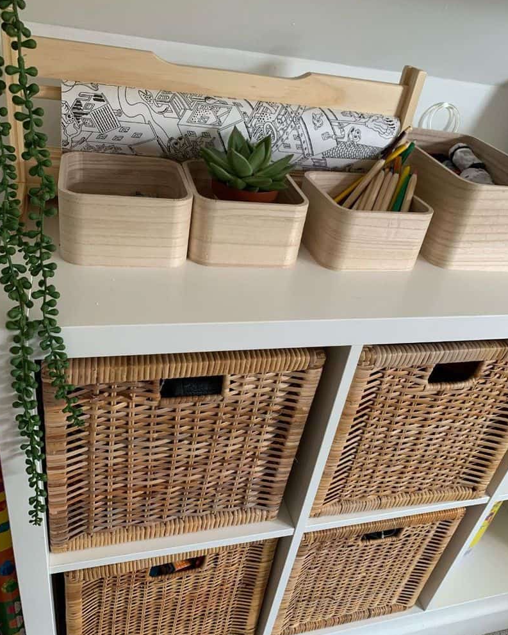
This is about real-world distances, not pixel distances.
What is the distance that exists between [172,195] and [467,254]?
47cm

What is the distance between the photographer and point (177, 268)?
76cm

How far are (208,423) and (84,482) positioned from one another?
0.62 ft

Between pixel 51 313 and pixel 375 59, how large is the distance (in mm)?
843

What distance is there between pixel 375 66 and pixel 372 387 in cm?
67

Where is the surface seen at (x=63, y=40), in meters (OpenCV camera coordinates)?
(-0.28, -0.40, 0.82)

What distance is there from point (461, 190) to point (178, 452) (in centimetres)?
57

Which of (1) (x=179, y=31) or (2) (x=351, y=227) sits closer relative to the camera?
(2) (x=351, y=227)

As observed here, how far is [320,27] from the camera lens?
1.00 metres

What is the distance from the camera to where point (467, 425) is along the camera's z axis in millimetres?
934

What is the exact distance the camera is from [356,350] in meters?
0.75

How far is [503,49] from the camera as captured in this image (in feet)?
3.62

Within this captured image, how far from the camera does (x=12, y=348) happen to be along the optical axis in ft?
1.93

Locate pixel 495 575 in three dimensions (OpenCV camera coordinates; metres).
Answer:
(0.58, 0.62, 1.34)

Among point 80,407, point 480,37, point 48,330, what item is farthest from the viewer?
point 480,37

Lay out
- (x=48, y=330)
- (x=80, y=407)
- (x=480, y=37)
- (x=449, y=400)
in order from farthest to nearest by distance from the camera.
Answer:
(x=480, y=37) > (x=449, y=400) > (x=80, y=407) > (x=48, y=330)

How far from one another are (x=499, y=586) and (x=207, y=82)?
1.28 meters

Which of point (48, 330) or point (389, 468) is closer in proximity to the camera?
point (48, 330)

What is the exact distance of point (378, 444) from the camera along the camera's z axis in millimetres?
895

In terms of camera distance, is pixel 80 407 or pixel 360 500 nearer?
pixel 80 407

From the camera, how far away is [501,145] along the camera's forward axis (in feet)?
4.26

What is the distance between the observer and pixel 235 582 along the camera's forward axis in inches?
39.8

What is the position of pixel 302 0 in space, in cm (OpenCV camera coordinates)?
(8, -53, 94)
